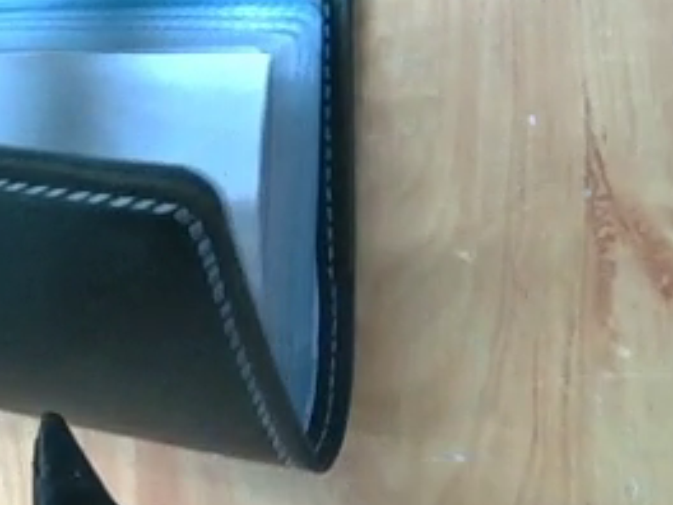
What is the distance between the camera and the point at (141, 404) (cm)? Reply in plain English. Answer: Close to 15.4 centimetres.
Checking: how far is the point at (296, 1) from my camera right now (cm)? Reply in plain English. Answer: 16.5 centimetres or so.
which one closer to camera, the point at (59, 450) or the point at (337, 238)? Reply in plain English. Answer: Going with the point at (59, 450).
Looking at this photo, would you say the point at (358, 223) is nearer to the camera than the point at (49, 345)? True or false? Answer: false
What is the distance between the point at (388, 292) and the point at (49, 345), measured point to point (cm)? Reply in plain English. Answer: Around 5.3 centimetres.
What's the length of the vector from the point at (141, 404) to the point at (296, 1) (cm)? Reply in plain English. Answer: Estimated: 6.3 centimetres.
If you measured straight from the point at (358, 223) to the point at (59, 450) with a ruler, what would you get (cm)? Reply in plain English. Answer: The distance is about 6.8 centimetres.
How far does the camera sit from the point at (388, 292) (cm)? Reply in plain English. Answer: 17.3 centimetres, roughly.
